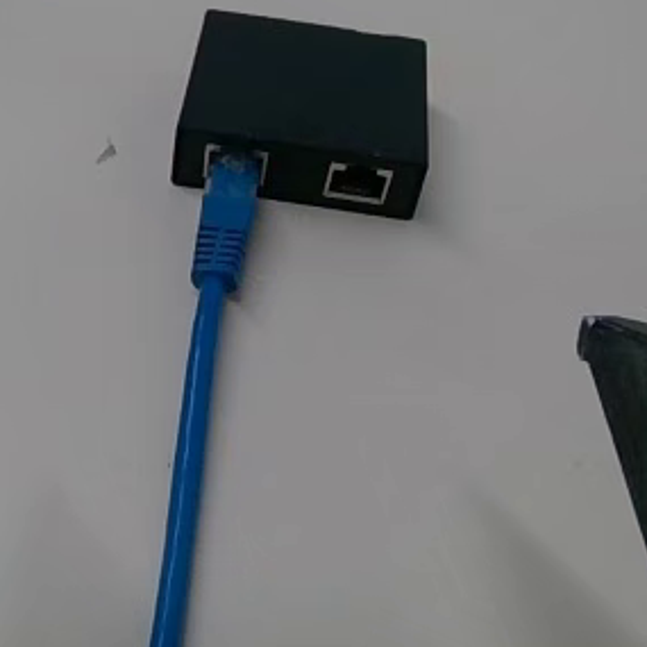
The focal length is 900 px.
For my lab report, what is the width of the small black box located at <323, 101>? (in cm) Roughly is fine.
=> 5 centimeters.
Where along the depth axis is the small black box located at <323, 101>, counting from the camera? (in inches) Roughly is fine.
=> 7 inches.
